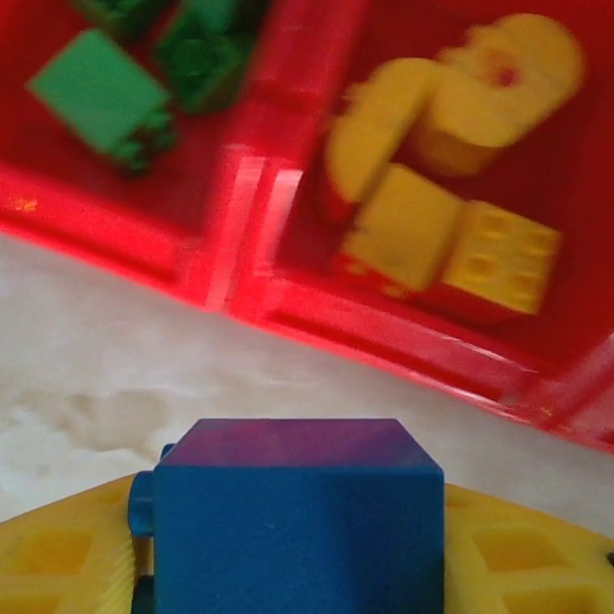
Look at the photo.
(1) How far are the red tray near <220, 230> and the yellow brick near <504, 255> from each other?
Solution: Straight line: 9.6 cm.
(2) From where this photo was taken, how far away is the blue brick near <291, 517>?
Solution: 6.6 cm from the camera.
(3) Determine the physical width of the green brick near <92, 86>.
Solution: 3.3 cm
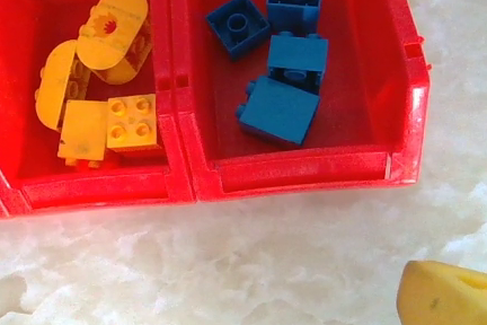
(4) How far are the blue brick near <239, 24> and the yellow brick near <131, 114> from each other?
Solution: Straight line: 9.6 cm.
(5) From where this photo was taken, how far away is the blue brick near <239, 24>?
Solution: 29.8 cm from the camera.
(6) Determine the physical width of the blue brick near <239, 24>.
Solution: 3.1 cm
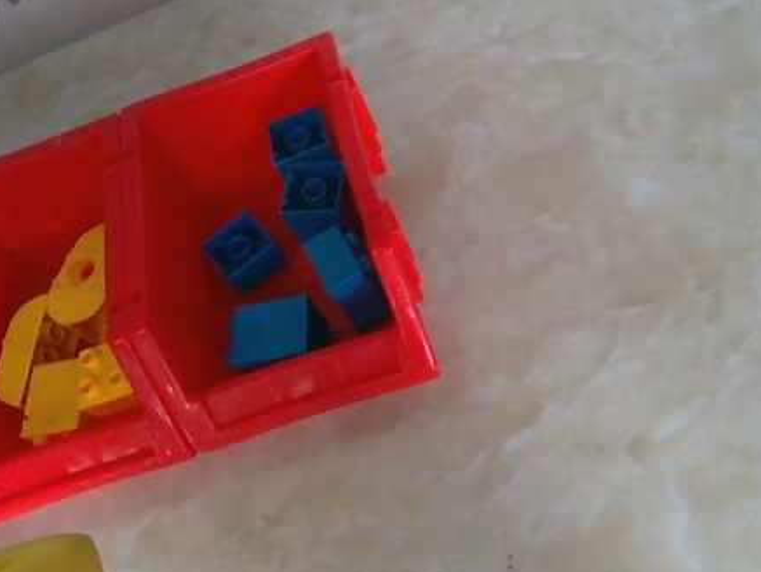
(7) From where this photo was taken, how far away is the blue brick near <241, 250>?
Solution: 37.4 cm from the camera.
